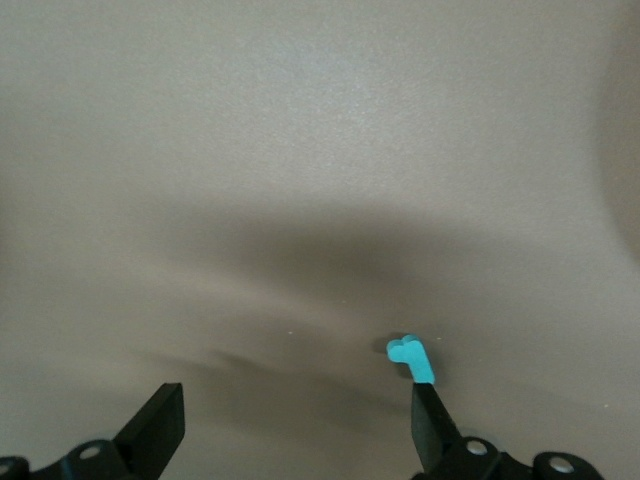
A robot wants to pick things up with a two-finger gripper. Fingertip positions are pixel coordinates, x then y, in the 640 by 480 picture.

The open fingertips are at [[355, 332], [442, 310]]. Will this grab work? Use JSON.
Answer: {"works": false, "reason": "misses"}

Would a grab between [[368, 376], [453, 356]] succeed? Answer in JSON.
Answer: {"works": true}

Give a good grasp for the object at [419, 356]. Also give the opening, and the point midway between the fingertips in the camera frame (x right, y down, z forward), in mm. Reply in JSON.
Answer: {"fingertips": [[371, 371], [446, 343]], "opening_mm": 38, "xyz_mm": [41, 54, 186]}

